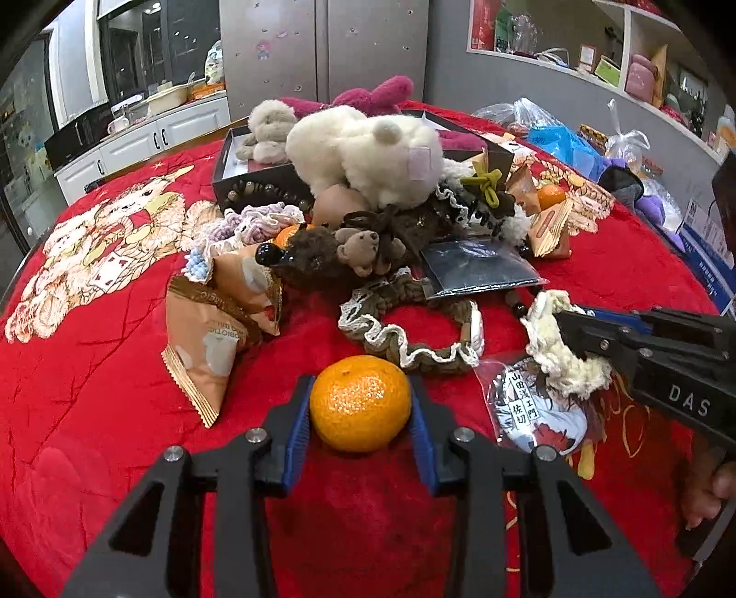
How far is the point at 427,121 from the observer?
0.382 m

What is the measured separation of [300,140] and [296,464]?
182 mm

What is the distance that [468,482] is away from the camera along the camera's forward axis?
58 mm

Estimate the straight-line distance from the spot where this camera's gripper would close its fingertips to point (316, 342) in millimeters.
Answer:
30

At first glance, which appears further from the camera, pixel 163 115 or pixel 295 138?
pixel 163 115

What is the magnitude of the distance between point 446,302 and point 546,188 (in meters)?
0.198

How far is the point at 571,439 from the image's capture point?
95 mm

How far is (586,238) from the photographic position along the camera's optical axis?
0.219 metres

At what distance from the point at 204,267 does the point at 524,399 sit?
0.197 m

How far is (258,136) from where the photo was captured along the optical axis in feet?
0.847

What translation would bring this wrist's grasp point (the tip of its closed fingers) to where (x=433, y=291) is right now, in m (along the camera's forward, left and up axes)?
(0.019, -0.039, 0.044)

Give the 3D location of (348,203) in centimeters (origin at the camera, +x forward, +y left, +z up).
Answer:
(16.2, 0.7, 6.3)

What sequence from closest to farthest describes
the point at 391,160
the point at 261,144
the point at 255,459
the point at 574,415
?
the point at 255,459
the point at 574,415
the point at 391,160
the point at 261,144

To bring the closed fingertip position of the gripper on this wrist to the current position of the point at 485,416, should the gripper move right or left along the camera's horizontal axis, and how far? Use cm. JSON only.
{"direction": "right", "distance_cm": 5.7}

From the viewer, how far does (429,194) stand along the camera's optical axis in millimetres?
165

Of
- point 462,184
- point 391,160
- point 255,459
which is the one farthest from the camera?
point 462,184

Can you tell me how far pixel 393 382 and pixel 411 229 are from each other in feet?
0.314

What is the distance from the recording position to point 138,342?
137mm

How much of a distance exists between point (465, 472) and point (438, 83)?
4.892 ft

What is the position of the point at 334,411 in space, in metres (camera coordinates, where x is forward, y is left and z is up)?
(0.095, 0.009, -0.036)

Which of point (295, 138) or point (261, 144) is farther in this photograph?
point (261, 144)

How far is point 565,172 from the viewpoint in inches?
11.85

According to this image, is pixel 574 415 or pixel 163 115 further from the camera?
pixel 163 115

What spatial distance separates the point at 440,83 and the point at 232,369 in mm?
1447

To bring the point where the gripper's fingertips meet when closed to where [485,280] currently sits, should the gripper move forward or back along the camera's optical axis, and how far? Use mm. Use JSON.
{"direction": "forward", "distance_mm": 20}

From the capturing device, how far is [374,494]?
0.093 meters

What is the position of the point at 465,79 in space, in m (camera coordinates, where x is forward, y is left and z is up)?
(0.834, -0.440, 0.957)
